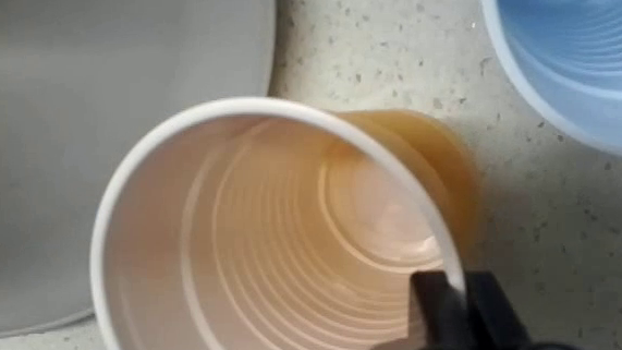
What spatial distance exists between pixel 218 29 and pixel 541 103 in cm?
14.6

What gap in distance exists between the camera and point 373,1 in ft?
0.939

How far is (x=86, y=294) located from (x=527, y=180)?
18.0cm

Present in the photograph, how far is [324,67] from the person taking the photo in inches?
11.59

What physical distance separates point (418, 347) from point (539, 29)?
0.150 meters

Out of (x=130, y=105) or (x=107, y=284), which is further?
(x=130, y=105)

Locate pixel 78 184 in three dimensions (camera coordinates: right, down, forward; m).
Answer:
(-0.089, 0.004, 0.308)

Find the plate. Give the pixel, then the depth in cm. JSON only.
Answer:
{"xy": [64, 74], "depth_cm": 29.5}

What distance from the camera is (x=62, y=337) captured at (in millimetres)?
335

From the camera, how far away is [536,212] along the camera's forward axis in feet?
1.014

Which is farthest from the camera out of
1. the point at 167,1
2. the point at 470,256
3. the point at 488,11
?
the point at 470,256

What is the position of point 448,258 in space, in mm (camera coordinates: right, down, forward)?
(28, 17, 162)

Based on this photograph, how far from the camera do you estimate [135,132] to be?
0.301 meters

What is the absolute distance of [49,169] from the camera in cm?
30.7

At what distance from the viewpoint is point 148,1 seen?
0.285 meters

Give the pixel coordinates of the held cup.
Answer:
[271,253]

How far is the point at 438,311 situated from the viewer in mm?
148

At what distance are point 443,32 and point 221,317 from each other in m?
0.140

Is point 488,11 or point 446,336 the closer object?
point 446,336
